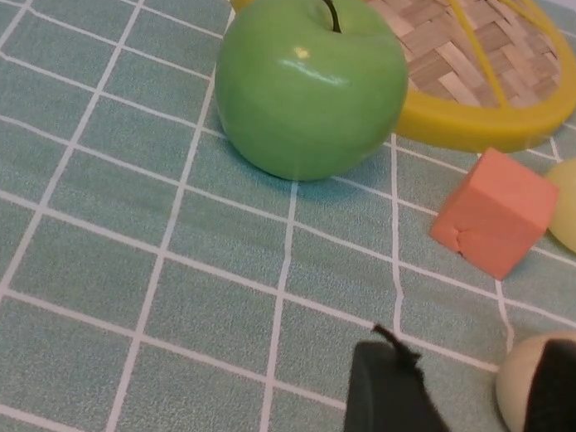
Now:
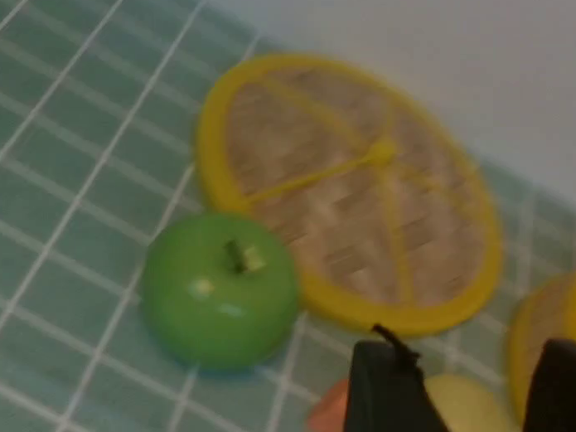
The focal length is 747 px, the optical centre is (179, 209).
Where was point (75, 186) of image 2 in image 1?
[113, 34]
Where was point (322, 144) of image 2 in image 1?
out of view
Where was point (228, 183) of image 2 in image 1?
hidden
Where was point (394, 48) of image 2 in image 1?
out of view
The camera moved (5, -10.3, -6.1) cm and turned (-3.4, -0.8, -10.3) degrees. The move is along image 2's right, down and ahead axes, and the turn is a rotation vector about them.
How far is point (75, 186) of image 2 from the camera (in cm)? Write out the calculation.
Same point in image 1: (113, 34)
Lens distortion: small
With the camera's turn undone = (113, 34) rotated by (3.4, 0.8, 10.3) degrees = (159, -21)
Disparity in y = -21 - 186 = -207 px
Pixels from centre = -21 - 209 = -230 px
Depth = (focal length · move down - pixels from centre · move ahead) / disparity = (747 · (-10.3) - (-230) · (-6.1)) / (-207) = (-7694.1 - 1403) / (-207) = -9097.1 / (-207) = 43.9 cm
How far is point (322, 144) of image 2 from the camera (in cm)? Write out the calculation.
Same point in image 1: out of view, so can't triangulate
Depth ≈ 49.7 cm
